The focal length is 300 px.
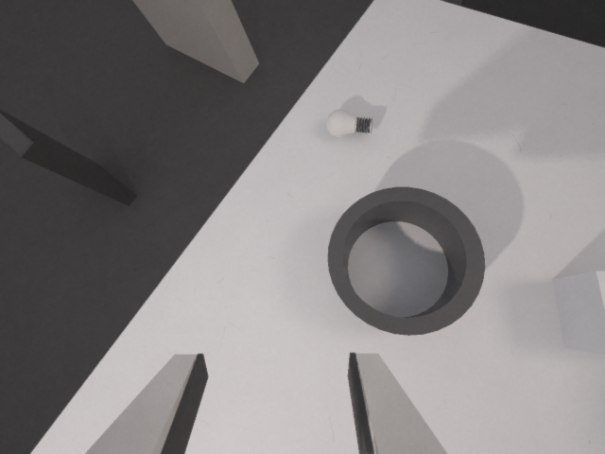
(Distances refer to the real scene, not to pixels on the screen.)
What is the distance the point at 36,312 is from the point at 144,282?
459mm

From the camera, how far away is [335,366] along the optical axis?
230mm

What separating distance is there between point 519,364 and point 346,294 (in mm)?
129

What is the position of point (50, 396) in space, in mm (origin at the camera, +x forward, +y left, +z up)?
(1029, 856, -576)

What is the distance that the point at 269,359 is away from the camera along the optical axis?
0.241 metres

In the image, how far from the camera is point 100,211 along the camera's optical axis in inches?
47.40

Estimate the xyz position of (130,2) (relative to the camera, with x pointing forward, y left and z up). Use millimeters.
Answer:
(1535, 870, 1138)

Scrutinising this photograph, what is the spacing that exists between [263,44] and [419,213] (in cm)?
130.8

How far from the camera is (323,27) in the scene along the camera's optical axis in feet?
3.994

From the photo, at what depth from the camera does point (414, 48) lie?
0.959ft

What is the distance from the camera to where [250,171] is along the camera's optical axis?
11.56 inches

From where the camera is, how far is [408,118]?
27.3 centimetres

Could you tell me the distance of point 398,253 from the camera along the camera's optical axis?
0.243 metres

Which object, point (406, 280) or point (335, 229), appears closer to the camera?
point (335, 229)

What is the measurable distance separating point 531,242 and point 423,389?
134 mm

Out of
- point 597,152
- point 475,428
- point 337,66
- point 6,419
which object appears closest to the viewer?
point 475,428

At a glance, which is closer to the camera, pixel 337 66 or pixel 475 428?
pixel 475 428
